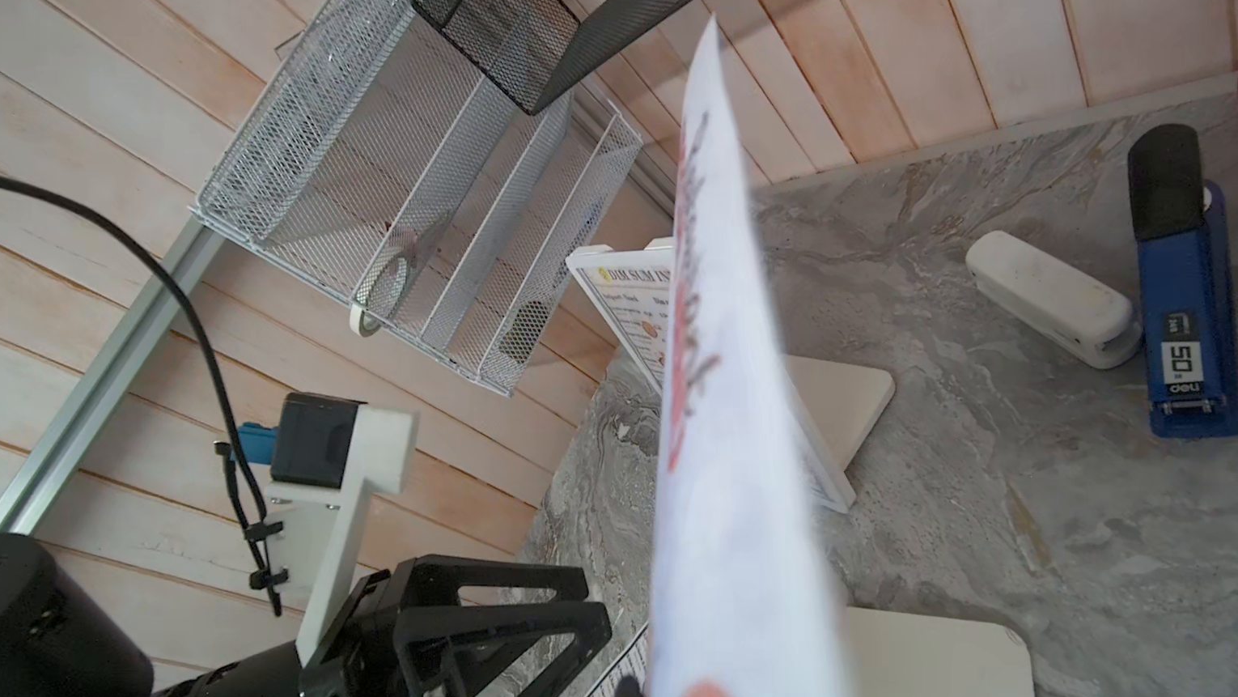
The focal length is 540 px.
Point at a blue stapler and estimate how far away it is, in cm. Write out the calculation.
Location: (1175, 204)
Endpoints: (1170, 125), (1198, 437)
Size in pixels = sqrt((1198 - 1170)**2 + (437 - 125)**2) = 313 px
Actual size ~ 15.2 cm
Depth = focal length * actual size / size in pixels = 540 * 15.2 / 313 = 26.2 cm
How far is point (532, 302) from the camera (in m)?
0.605
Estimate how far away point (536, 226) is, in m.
0.617
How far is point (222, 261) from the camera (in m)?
0.532
